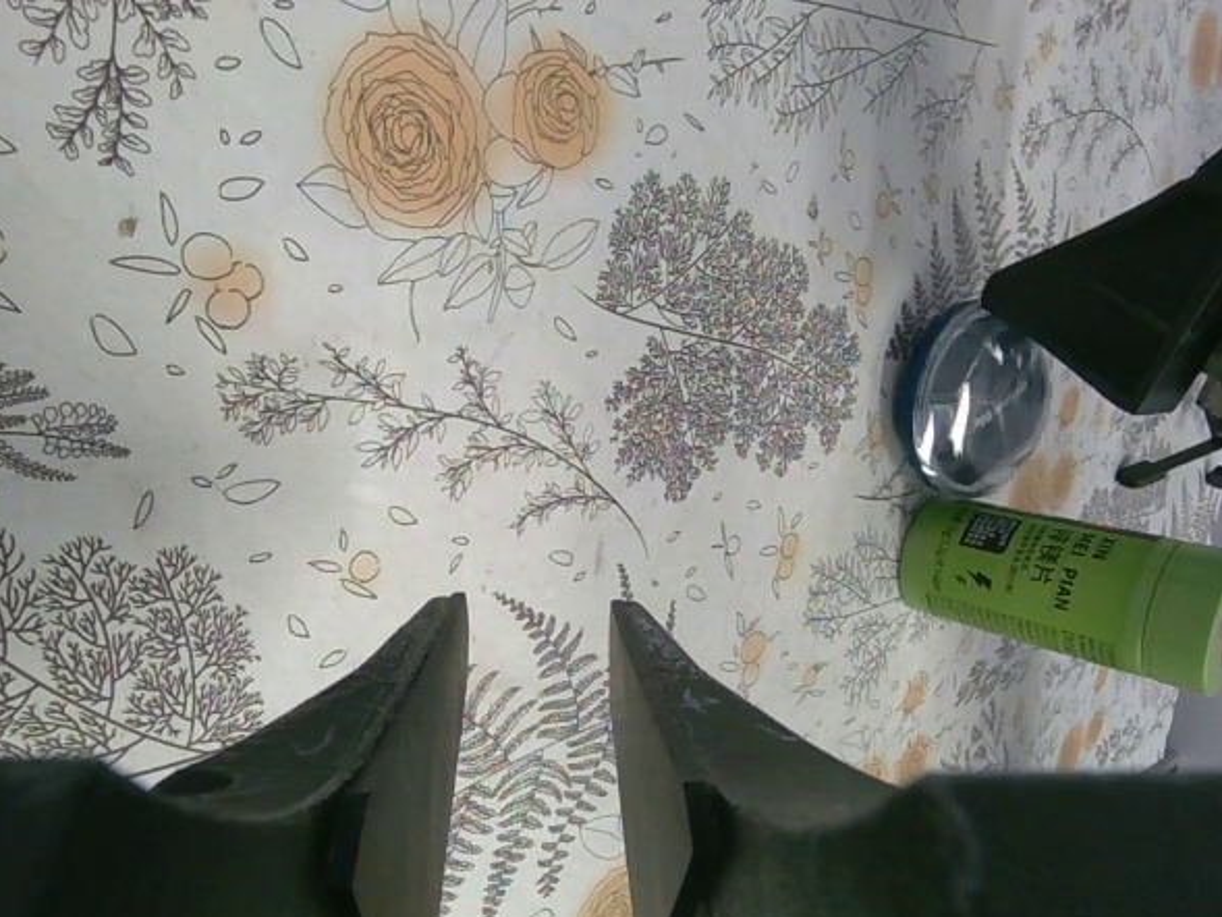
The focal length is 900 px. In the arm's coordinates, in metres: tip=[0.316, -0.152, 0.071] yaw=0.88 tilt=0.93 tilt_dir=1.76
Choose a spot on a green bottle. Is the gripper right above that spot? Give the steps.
Green bottle: at (1127, 600)
Going straight down, the gripper lands at: (353, 546)
Error right in the image ~ 0.242 m
Error up in the image ~ -0.043 m
Image right, in the arm's axes = (cos(yaw), sin(yaw)) = (cos(0.88), sin(0.88)) = (0.637, 0.771)
Image up, in the arm's axes = (-sin(yaw), cos(yaw)) = (-0.771, 0.637)
Move = error right * image right + error up * image up = 0.242 * (0.637, 0.771) + (-0.043) * (-0.771, 0.637) = (0.187, 0.159) m
Goal = tip + move = (0.316, -0.152) + (0.187, 0.159) = (0.503, 0.007) m
Length of the move = sqrt(0.187**2 + 0.159**2) = 0.245 m
Lined up (within 0.02 m)? 0.245 >= 0.02, so no
